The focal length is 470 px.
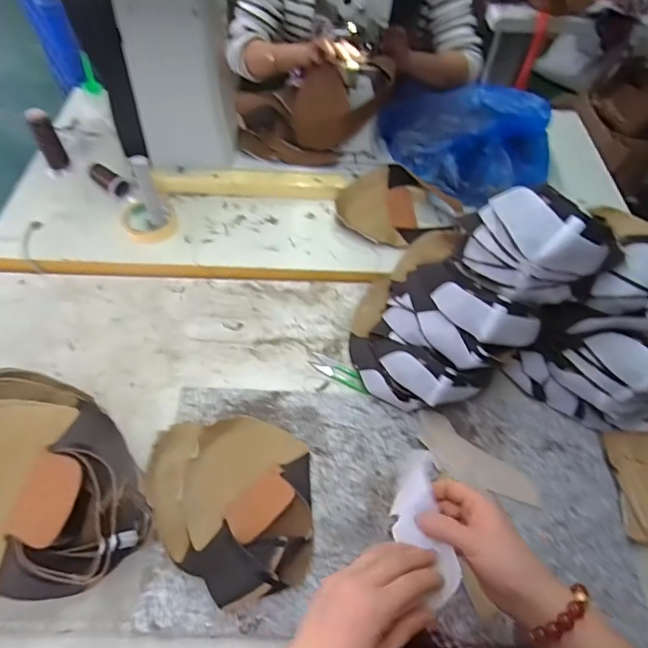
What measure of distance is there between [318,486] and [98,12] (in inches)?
30.43

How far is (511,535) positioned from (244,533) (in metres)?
0.32

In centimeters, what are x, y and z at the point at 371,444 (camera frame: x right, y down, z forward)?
(6.6, 16.6, 64.6)

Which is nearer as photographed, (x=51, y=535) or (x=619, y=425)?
(x=51, y=535)

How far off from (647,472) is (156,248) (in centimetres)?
81.0

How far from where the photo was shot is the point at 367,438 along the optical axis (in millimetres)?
649

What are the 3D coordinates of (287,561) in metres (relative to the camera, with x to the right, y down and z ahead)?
(-0.041, 0.271, 0.533)

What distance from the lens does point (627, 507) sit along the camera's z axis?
59.2 centimetres

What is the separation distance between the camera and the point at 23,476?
480 mm

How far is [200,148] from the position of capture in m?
0.88

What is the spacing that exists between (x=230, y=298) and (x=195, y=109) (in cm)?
34.6

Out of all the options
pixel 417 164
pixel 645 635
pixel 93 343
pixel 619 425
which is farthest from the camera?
pixel 417 164

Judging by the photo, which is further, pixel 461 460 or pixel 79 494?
pixel 461 460

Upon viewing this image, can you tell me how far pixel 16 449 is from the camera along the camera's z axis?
1.579 ft

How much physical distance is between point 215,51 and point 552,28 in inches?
80.62

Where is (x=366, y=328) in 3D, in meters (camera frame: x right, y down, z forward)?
(0.066, 0.007, 0.725)

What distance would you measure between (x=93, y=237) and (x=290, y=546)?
24.26 inches

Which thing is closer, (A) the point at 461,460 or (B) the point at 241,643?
(B) the point at 241,643

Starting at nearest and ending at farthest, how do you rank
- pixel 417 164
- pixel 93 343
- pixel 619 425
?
pixel 619 425, pixel 93 343, pixel 417 164

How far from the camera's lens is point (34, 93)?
88.23 inches

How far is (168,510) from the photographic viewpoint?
1.841 ft

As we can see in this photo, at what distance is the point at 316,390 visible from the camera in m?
0.71

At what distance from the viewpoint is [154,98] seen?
81.3 centimetres
